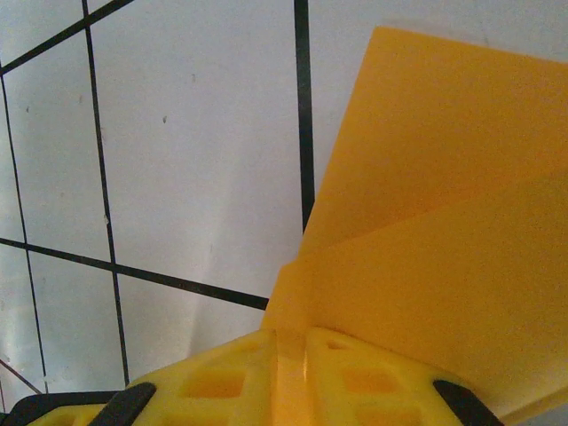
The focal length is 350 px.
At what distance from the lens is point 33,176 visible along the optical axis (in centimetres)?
18.8

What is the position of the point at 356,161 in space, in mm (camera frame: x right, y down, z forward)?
(16, -12, 78)

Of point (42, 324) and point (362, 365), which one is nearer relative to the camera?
point (362, 365)

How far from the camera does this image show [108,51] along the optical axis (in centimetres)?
13.1

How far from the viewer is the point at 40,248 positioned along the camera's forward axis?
0.20m

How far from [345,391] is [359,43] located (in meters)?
0.07

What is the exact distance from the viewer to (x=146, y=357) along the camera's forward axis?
0.14 m

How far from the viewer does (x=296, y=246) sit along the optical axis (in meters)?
0.09

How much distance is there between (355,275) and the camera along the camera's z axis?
0.259 ft

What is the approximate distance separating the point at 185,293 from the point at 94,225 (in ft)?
0.21

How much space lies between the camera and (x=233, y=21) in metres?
0.10

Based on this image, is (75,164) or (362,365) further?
(75,164)

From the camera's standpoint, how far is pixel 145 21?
11.6 centimetres

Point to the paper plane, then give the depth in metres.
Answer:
(444,240), 0.067 metres

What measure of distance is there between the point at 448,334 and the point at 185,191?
0.282 ft

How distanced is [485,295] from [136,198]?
0.388 ft

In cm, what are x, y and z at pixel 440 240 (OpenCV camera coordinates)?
(3.0, 0.5, 6.7)

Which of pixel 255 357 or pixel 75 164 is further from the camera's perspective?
pixel 75 164
